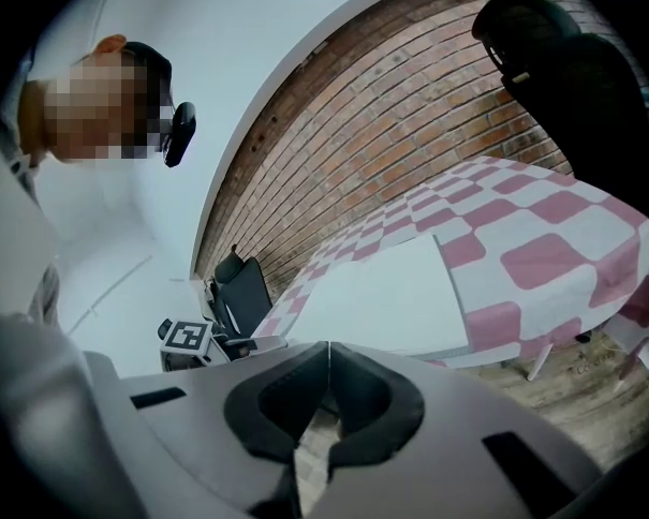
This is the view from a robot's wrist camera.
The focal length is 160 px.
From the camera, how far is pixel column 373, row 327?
Close to 18.9 cm.
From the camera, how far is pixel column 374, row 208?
Close to 67.0 cm.
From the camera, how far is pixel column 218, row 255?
Close to 148.7 cm.
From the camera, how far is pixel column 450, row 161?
Close to 44.3 cm.
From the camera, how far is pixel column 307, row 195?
Close to 76.1 cm.
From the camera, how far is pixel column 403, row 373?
Close to 6.2 cm.
